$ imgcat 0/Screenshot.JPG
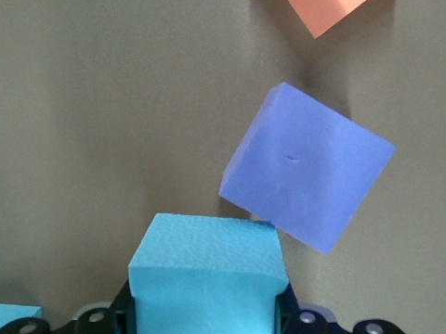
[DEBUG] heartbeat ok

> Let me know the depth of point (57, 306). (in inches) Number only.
9.7
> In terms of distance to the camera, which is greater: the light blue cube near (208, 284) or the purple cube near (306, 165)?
purple cube
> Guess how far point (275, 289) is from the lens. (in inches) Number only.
5.2
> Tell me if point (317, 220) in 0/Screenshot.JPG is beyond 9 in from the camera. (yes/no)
No.
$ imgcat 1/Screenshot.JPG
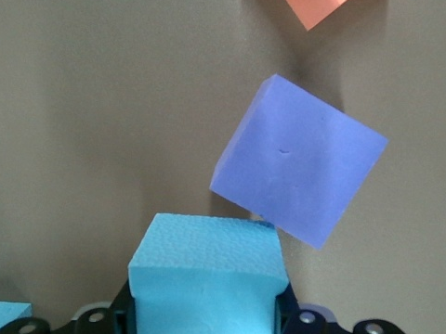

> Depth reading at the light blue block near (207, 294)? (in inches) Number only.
5.2
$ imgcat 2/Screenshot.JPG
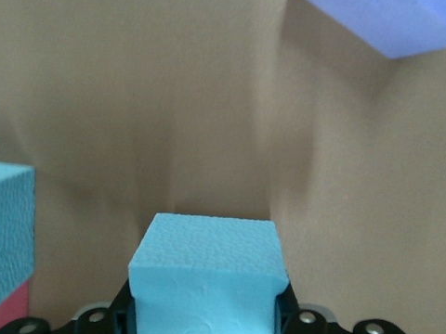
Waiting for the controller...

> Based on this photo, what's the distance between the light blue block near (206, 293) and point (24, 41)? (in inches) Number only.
5.7
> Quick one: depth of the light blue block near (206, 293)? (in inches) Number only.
5.2
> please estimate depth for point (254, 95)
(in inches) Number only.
7.0
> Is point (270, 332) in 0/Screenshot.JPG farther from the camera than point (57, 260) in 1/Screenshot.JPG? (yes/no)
No.
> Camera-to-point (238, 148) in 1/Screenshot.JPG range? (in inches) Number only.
6.4
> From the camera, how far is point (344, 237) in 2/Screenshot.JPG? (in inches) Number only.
7.5
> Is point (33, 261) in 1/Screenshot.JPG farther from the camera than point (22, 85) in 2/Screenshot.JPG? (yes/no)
Yes.
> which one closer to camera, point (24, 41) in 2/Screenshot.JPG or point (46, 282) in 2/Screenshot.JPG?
point (24, 41) in 2/Screenshot.JPG
